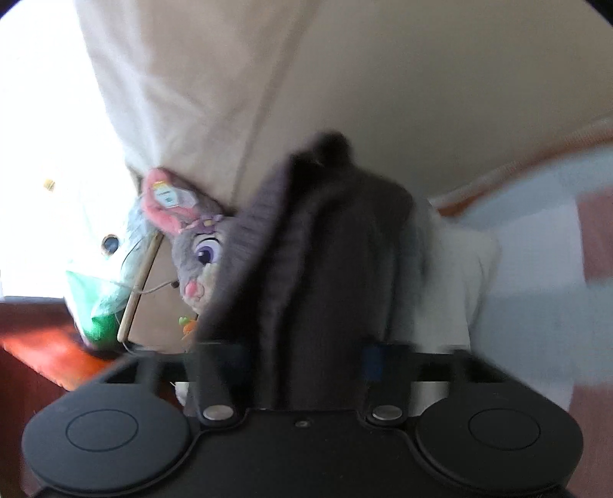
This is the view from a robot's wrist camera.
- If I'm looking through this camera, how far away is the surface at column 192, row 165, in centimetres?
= 45
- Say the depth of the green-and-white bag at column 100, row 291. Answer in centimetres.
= 56
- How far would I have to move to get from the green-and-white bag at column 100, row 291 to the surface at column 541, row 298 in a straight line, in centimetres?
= 77
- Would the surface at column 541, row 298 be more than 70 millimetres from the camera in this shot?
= Yes
